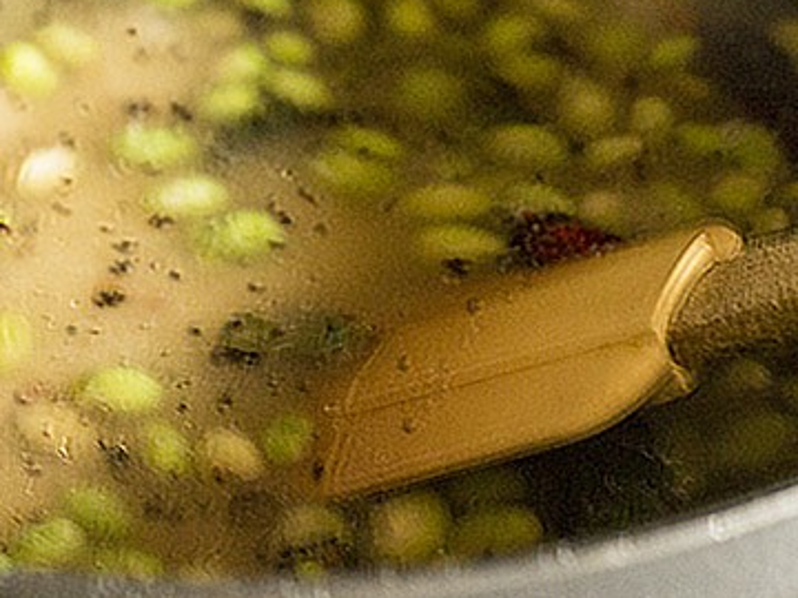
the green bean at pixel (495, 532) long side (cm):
1.4
